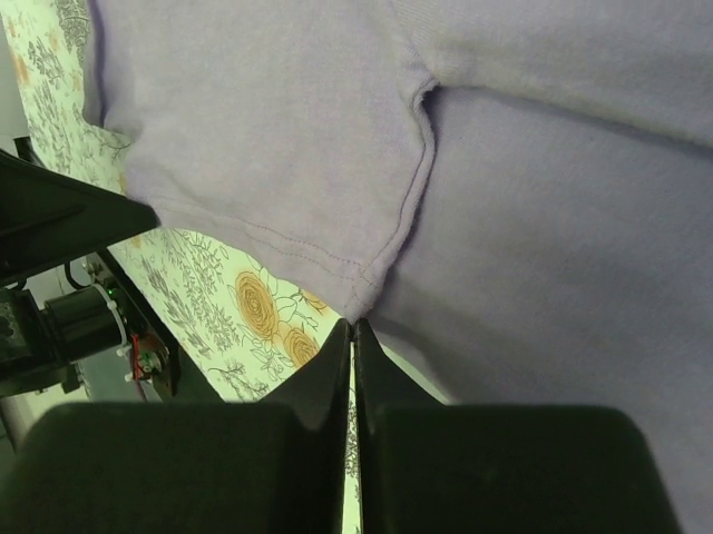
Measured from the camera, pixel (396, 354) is 16.3 centimetres away.
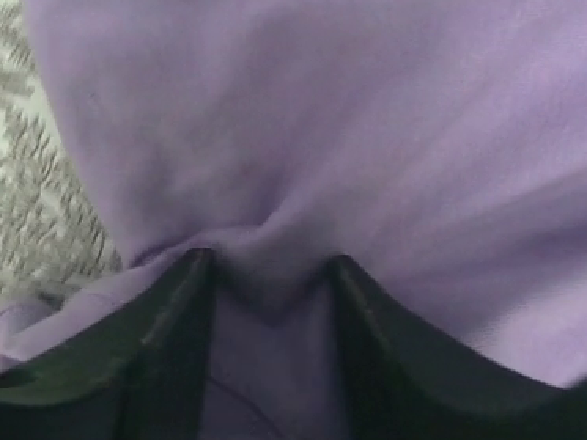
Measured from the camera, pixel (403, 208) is 13.4 centimetres away.
